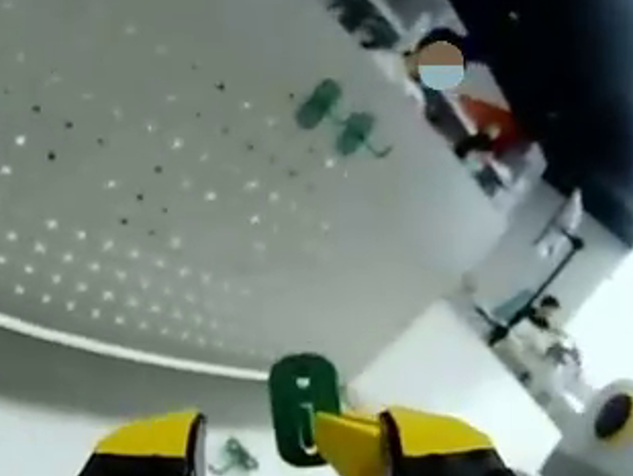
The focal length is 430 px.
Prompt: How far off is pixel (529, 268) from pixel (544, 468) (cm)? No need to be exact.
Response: My estimate is 496 cm.

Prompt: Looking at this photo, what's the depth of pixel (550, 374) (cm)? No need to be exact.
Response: 308 cm or so.

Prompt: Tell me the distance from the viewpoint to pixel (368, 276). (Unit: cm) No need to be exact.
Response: The depth is 52 cm.

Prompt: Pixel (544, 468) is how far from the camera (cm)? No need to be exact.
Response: About 18 cm.

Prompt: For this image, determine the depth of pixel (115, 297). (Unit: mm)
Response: I'd estimate 358 mm.

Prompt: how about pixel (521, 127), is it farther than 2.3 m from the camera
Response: yes

